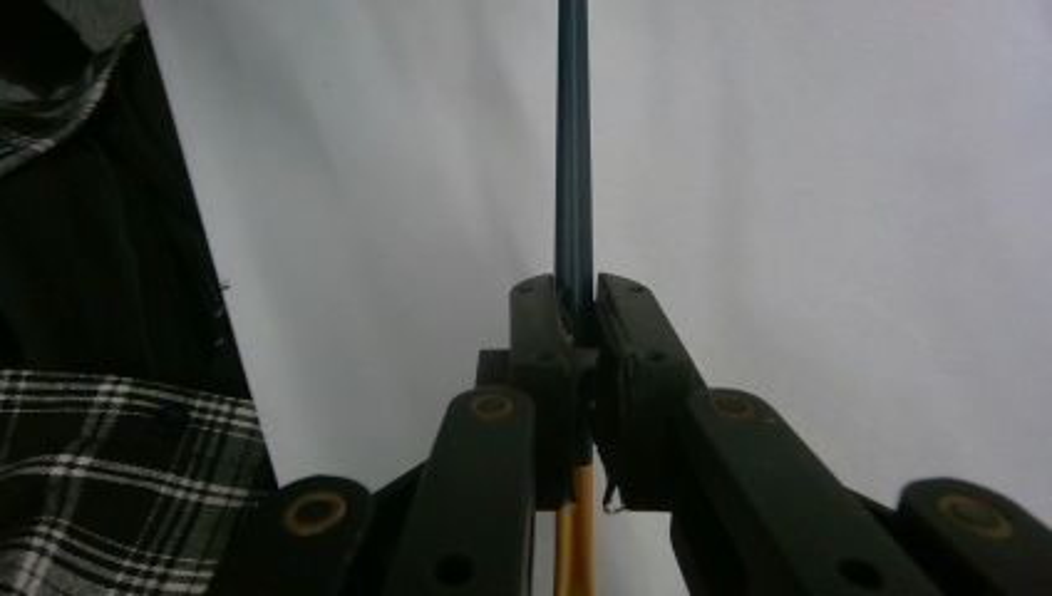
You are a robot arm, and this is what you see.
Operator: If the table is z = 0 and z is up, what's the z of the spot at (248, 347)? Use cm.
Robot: 0.0 cm
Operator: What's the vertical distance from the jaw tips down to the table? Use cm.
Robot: 5.8 cm
